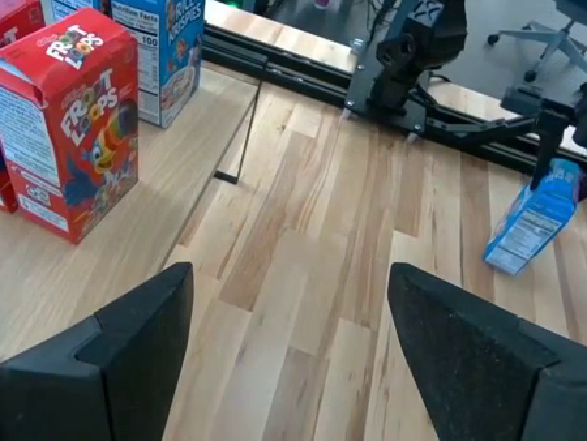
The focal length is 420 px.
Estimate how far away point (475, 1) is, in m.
3.077
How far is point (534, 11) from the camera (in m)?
3.122
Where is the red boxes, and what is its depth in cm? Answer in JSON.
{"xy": [61, 120], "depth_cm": 20.5}
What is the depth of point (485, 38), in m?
2.772
